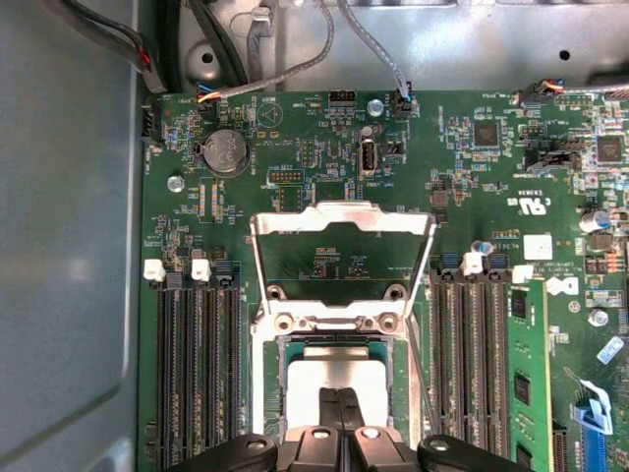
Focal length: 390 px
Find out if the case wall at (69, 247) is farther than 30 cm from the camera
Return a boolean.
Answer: False
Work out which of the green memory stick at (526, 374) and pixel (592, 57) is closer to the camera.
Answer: The green memory stick at (526, 374)
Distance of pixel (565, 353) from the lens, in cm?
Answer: 17.6 cm
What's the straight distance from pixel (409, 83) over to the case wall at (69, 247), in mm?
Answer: 148 mm
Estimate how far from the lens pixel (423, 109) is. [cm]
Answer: 18.4 cm
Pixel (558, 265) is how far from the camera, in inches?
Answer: 7.0 in
